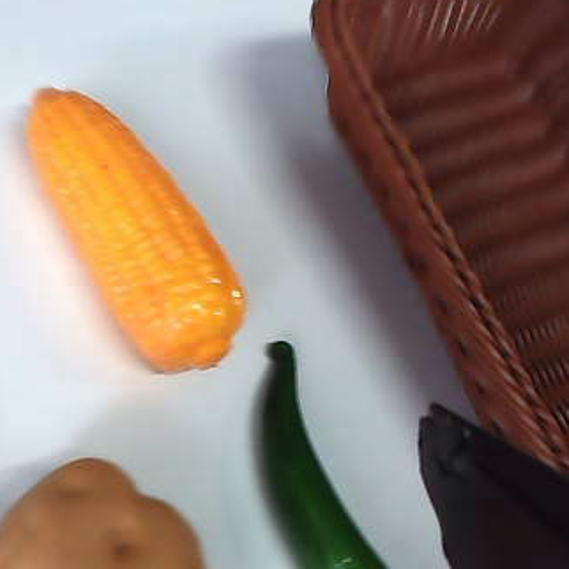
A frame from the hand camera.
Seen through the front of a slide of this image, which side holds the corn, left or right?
left
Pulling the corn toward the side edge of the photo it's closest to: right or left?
left
